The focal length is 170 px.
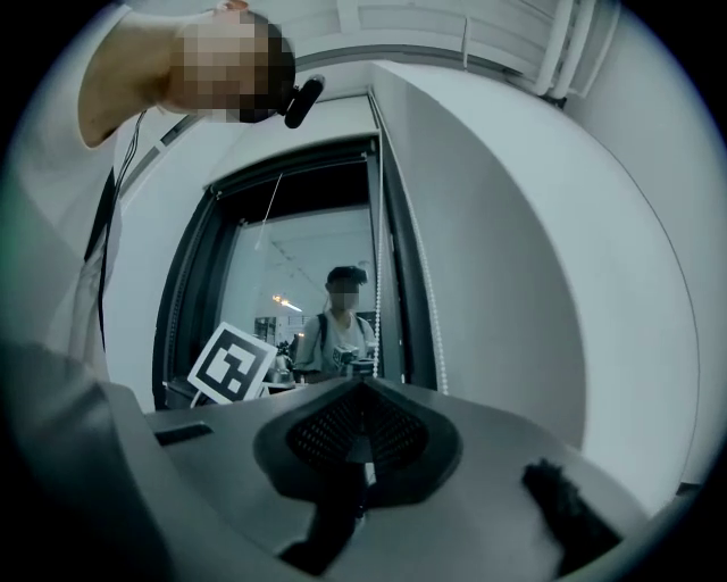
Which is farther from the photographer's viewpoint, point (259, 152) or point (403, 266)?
point (259, 152)

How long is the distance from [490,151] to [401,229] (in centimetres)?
25.1

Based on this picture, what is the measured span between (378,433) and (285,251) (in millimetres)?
659

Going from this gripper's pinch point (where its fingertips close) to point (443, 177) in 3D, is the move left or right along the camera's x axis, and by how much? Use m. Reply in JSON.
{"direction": "right", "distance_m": 0.092}

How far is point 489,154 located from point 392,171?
0.38 m

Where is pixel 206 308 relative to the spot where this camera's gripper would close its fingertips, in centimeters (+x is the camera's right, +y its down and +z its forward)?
(-58.0, 1.3, 39.3)

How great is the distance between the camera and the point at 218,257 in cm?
56.7

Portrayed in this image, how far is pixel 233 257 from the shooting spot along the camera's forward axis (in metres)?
0.63

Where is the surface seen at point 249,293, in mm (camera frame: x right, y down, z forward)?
(-437, 11, 578)

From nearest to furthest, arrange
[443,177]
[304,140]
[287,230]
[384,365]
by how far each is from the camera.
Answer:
1. [443,177]
2. [384,365]
3. [304,140]
4. [287,230]

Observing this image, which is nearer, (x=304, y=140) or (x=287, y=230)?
(x=304, y=140)

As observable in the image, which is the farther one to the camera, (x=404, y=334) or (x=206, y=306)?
(x=206, y=306)

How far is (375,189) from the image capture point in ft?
1.38

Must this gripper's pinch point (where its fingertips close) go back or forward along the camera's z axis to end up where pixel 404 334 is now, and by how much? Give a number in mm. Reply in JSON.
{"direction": "forward", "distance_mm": 197}

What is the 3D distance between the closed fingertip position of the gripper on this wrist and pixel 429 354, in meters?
0.19

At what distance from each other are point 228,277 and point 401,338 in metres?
0.72

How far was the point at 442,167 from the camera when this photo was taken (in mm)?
153

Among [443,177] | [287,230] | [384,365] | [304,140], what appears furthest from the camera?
[287,230]

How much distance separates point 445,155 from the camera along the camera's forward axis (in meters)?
0.14

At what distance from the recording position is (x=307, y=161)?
0.50 m

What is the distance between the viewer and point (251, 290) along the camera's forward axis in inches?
22.89

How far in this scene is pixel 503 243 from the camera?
0.287 feet

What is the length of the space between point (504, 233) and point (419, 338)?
0.21 metres

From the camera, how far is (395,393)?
0.08 metres

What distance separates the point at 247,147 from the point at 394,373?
3.280ft

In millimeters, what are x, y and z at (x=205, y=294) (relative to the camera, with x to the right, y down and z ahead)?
(-590, 15, 499)

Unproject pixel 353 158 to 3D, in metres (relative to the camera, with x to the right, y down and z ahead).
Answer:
(-0.037, -0.440, 0.487)
